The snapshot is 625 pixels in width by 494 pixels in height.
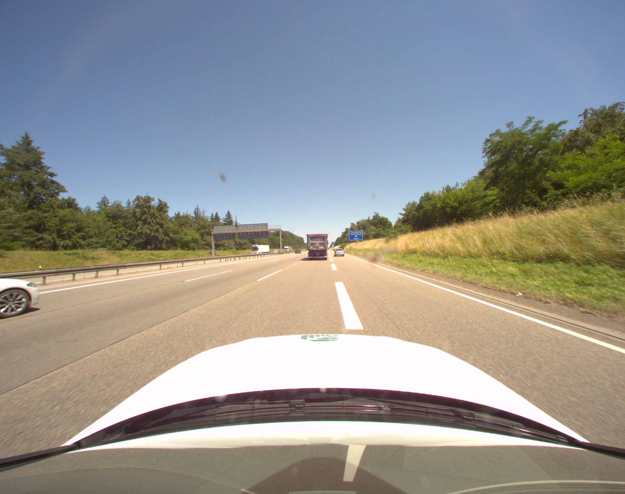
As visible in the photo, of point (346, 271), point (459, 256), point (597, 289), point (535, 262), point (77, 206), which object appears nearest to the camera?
point (597, 289)

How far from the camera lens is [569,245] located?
7.51 meters

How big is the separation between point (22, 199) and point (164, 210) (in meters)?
27.2

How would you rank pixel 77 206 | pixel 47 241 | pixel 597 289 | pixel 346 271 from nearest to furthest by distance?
pixel 597 289
pixel 346 271
pixel 47 241
pixel 77 206

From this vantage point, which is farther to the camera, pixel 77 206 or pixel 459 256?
pixel 77 206

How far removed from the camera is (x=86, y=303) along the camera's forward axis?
697 cm

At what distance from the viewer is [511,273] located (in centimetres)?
831

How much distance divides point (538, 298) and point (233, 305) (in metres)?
8.12

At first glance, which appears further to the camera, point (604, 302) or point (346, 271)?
point (346, 271)

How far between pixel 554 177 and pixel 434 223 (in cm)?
3055

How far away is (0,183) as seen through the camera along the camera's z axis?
46.6 meters

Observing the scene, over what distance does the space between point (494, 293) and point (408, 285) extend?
278 cm

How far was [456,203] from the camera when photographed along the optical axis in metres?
40.6

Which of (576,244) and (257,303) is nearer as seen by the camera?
(257,303)

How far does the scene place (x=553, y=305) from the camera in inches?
219

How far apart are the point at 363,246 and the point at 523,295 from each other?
157ft

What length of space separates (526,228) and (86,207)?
3444 inches

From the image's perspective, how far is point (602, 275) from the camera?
5.87 meters

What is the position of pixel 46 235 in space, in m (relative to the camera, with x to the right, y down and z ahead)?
(-55.08, -2.00, 47.72)

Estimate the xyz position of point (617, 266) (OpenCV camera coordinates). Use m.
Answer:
(7.73, 0.54, 6.02)

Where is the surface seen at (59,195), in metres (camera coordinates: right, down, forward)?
(-65.14, -12.39, 59.29)

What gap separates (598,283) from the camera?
18.7ft

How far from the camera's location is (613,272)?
19.1 ft
